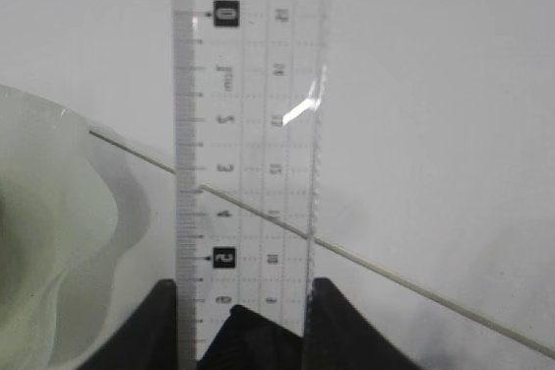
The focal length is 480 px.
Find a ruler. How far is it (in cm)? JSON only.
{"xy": [248, 43], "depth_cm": 9.6}
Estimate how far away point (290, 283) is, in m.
0.110
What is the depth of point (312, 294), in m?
0.108
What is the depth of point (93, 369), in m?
0.079
